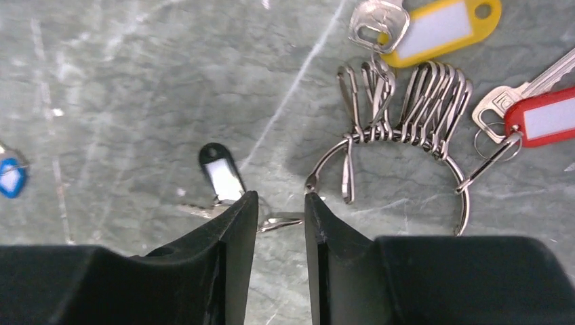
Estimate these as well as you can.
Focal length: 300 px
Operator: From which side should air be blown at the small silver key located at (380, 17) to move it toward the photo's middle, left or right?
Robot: right
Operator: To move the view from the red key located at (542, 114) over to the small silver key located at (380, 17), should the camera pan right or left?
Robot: left
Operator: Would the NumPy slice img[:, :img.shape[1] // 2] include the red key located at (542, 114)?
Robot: no
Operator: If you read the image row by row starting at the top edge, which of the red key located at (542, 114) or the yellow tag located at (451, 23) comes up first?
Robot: the yellow tag
